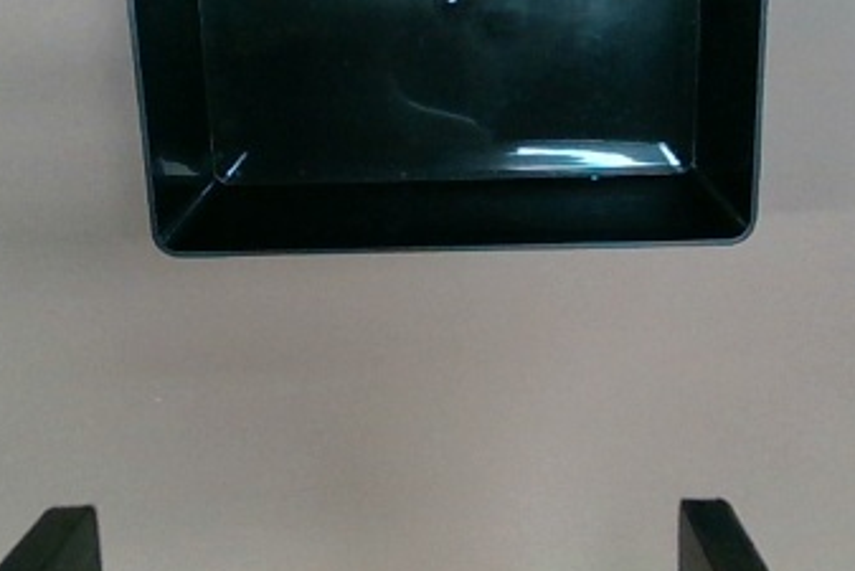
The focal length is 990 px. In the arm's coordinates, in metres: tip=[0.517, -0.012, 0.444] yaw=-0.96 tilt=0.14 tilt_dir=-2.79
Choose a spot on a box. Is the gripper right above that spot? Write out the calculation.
Box: pixel (450, 219)
Going straight down, the gripper lands at: (457, 76)
Gap right in the picture: about -0.003 m
Gap up in the picture: about -0.070 m
Picture right, in the arm's axes = (cos(yaw), sin(yaw)) = (cos(-0.96), sin(-0.96)) = (0.574, -0.819)
Picture up, in the arm's axes = (-sin(yaw), cos(yaw)) = (0.819, 0.574)
Move = gap right * picture right + gap up * picture up = -0.003 * (0.574, -0.819) + (-0.070) * (0.819, 0.574) = (-0.059, -0.038) m
Target = tip + move = (0.517, -0.012) + (-0.059, -0.038) = (0.458, -0.050) m
Distance to move = sqrt((-0.059)^2 + (-0.038)^2) = 0.070 m
Lined up (within 0.02 m)? 0.070 >= 0.02, so no
